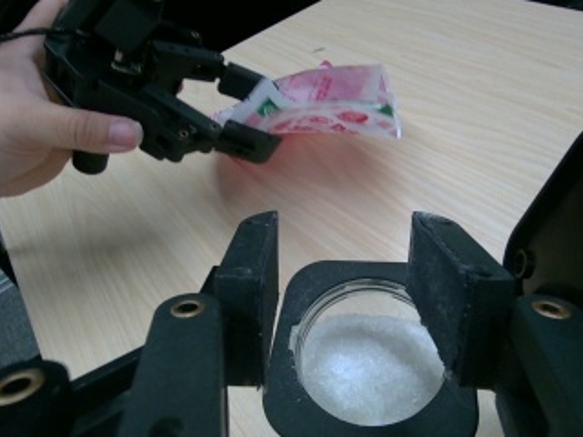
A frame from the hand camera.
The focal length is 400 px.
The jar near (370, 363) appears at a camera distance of 164 millimetres.
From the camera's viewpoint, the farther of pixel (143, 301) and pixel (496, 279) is pixel (143, 301).
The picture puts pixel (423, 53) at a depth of 419 millimetres.
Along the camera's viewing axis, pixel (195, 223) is 323 millimetres out.
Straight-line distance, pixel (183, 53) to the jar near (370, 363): 219 millimetres.
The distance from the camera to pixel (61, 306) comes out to 297 millimetres.
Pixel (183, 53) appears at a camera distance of 260 millimetres.
